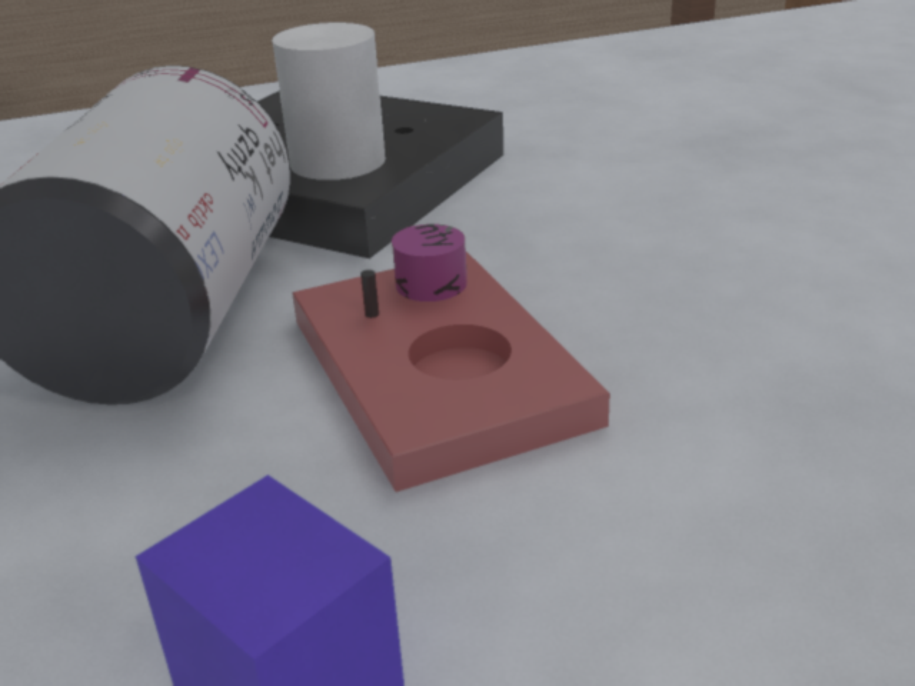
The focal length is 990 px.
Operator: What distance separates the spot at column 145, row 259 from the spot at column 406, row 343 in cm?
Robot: 8.0 centimetres
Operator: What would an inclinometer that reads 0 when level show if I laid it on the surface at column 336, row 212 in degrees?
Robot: 90°
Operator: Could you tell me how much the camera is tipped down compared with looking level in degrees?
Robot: 32°
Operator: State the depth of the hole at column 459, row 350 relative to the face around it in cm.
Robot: 0.9 centimetres
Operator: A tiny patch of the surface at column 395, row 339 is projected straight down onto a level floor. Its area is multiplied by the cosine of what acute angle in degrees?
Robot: 0°
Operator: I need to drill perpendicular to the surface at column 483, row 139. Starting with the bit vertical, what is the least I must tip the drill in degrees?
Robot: 90°
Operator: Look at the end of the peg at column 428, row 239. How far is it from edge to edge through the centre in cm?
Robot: 2.4 centimetres
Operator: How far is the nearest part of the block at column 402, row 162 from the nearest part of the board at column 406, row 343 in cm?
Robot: 3.3 centimetres
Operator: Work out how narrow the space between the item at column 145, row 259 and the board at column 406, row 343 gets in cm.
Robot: 1.6 centimetres
